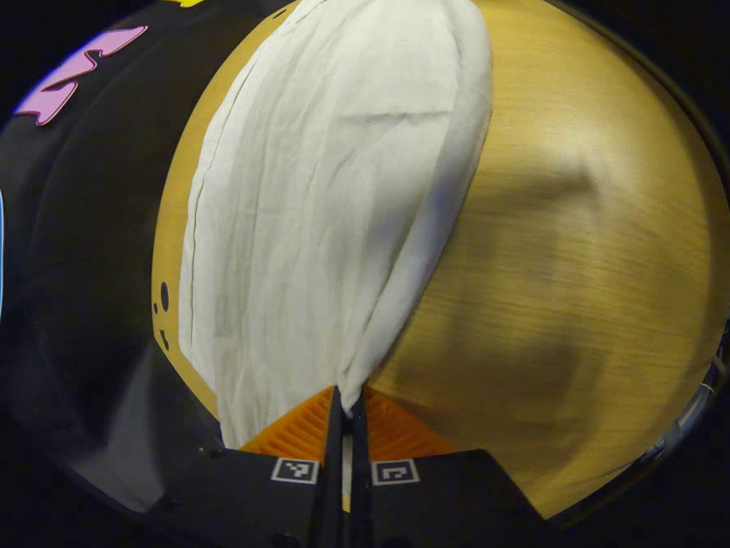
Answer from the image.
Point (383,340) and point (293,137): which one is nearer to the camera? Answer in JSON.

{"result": "point (383,340)"}

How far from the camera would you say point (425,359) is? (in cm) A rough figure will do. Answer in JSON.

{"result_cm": 12}

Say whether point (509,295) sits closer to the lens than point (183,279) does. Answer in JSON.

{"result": true}

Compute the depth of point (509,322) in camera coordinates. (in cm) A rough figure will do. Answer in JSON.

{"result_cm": 10}

